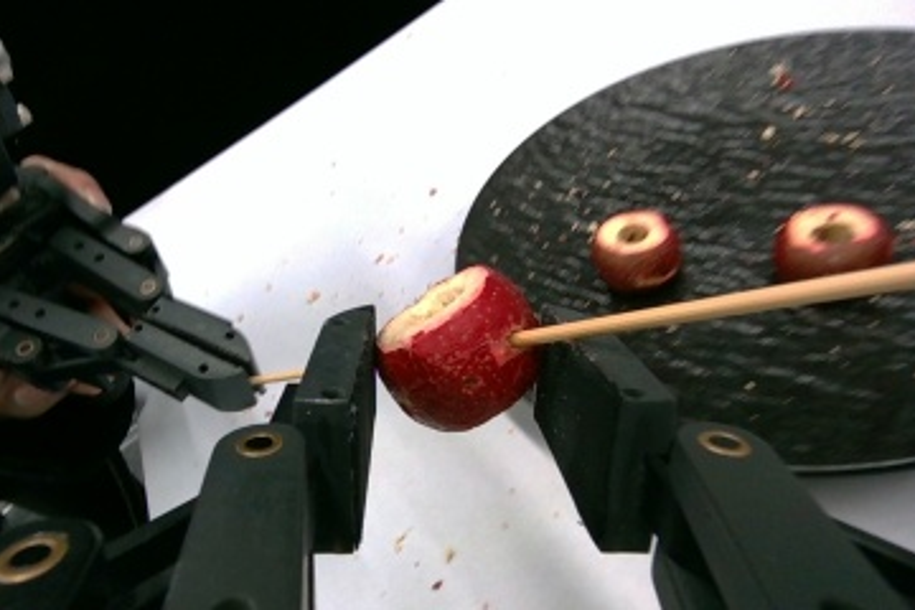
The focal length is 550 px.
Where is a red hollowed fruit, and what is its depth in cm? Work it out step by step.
Location: (456, 374)
Opposite edges: (420, 299), (507, 406)
Span in the image = sqrt((507 - 420)^2 + (406 - 299)^2) = 138 px
Physical span: about 2.2 cm
Depth = focal length * physical span / span in the image = 550 * 2.2 / 138 = 8.8 cm
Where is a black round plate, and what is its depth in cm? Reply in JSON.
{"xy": [771, 125], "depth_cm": 22.5}
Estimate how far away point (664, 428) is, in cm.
6.8
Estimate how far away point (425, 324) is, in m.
0.089
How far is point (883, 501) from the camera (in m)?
0.141
